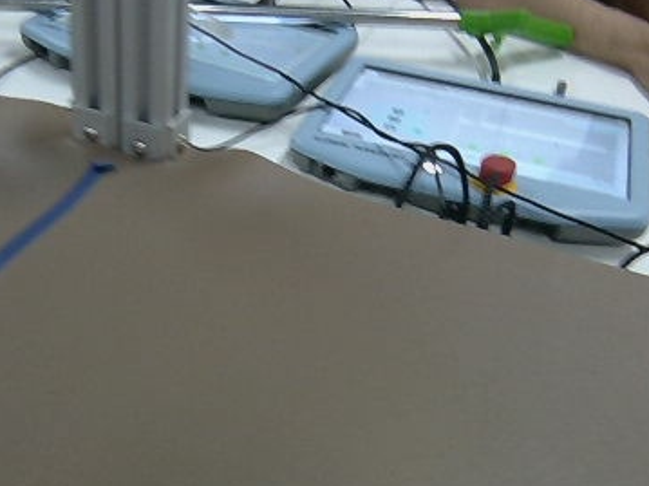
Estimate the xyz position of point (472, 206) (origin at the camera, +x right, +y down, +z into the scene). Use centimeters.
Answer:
(11.4, -2.7, 65.4)

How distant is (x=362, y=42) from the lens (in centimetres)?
96.3

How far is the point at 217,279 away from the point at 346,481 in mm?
138

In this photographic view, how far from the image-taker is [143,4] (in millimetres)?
451

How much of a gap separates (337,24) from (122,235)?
0.557 m

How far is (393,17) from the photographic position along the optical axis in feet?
3.127

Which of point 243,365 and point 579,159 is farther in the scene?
point 579,159

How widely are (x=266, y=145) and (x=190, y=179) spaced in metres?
0.257

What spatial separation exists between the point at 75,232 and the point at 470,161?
382 mm

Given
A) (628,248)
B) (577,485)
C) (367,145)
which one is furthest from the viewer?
(367,145)

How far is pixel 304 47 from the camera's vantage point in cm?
87.3

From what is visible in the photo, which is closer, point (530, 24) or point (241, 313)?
point (241, 313)

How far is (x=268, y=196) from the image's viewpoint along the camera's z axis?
1.598ft

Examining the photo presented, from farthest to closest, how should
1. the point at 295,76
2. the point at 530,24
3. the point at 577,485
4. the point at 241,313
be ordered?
1. the point at 530,24
2. the point at 295,76
3. the point at 241,313
4. the point at 577,485

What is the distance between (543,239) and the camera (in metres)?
0.665

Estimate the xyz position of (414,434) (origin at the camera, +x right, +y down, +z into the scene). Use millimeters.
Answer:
(38, 81, 348)

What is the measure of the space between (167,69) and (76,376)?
193mm

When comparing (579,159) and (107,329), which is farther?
(579,159)

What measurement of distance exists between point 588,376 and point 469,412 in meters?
0.068

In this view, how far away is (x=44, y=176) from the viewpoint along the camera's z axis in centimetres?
47.7

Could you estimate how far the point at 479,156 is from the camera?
726 millimetres

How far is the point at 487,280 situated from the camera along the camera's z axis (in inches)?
17.53

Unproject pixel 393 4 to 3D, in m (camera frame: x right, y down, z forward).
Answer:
(0.087, -0.303, 1.096)
